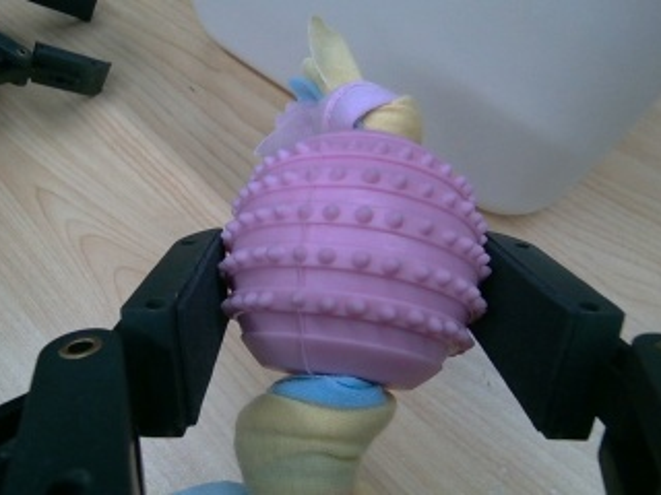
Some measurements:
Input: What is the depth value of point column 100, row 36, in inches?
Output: 11.7in from the camera.
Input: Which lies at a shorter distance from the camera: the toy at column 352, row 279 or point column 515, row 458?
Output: It looks like the toy at column 352, row 279 is nearer.
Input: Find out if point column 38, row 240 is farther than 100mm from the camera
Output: yes
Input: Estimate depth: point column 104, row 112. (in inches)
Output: 10.7in, roughly.
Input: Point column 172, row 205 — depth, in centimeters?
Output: It's 24.3cm away.
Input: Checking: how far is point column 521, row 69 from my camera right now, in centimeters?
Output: Its depth is about 14.6cm.
